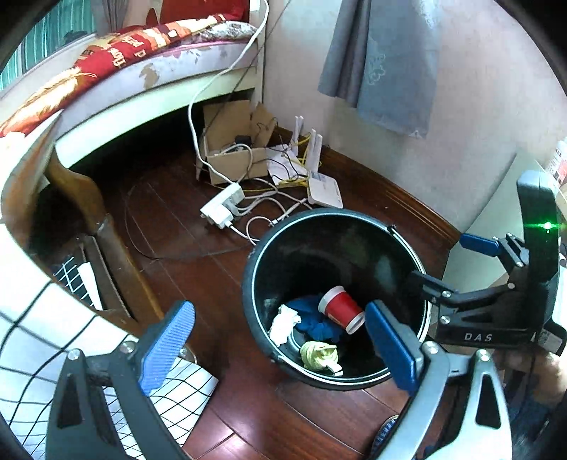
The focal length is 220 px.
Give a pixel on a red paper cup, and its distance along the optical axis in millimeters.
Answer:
(342, 310), 378 millimeters

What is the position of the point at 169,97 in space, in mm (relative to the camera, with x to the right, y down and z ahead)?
(-332, -447, 500)

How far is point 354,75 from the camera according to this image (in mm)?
383

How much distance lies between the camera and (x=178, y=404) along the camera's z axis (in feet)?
0.831

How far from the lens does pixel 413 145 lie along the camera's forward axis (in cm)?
51.6

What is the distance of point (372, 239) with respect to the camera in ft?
1.027

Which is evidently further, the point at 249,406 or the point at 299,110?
the point at 299,110

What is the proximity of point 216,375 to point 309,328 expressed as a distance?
21.4 centimetres

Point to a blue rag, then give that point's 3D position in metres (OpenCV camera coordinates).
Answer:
(315, 318), at (0.080, 0.157, 0.417)

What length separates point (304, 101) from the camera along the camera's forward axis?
0.686 meters

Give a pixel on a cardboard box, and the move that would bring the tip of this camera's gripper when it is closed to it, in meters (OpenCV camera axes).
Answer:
(234, 156), offset (-0.133, -0.305, 0.507)

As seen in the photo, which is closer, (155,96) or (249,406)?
(249,406)

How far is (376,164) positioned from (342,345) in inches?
22.90

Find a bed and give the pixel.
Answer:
(142, 60)

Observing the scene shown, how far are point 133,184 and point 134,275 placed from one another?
1.686 ft

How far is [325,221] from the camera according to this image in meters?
0.313

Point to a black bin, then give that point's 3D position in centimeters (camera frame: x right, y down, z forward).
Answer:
(255,283), at (-2.4, 4.9, 24.9)

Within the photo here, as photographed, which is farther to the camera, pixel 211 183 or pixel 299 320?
pixel 211 183

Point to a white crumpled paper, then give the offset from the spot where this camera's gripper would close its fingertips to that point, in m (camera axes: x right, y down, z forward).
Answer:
(284, 324), offset (0.015, 0.130, 0.280)

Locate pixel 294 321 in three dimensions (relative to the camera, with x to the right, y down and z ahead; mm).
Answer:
(36, 163, 419)

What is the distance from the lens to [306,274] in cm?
40.9

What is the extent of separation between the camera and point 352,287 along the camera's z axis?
0.398 metres

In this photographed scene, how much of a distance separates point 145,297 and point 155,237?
25.8cm
